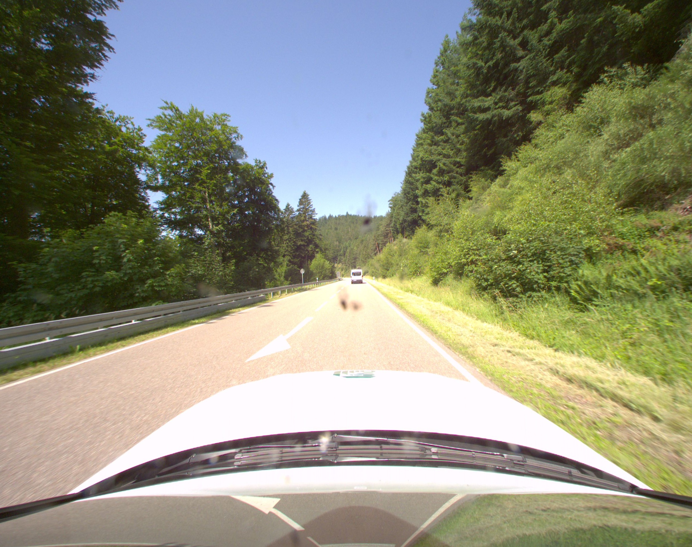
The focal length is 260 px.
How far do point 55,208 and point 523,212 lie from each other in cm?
2177

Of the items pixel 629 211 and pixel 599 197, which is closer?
pixel 629 211

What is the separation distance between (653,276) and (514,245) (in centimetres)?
363

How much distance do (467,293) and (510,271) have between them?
3929 mm

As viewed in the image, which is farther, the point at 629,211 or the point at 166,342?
the point at 629,211

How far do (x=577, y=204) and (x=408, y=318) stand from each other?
6.35m

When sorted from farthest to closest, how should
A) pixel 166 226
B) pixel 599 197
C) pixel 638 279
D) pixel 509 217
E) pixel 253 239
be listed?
pixel 253 239 → pixel 166 226 → pixel 509 217 → pixel 599 197 → pixel 638 279

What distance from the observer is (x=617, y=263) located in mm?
7130

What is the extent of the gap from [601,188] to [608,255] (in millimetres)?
2059

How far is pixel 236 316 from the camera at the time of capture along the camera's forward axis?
1042 cm

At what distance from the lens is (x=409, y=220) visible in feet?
193

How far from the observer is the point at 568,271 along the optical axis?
722cm

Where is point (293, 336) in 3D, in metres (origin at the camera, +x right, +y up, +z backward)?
(-1.48, -1.64, -6.68)

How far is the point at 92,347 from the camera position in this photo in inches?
234

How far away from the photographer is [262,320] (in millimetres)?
9240

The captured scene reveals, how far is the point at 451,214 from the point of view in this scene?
26.9m

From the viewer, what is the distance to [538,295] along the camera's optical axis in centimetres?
746

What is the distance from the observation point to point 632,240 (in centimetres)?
722

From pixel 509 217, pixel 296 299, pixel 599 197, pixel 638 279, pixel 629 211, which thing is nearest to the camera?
pixel 638 279

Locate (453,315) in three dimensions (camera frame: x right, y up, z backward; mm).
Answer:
(3766, -1554, -9501)

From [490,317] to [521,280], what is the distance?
4.83ft

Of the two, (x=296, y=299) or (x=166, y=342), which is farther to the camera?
(x=296, y=299)

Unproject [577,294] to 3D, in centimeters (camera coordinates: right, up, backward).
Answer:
(589, -57, -672)
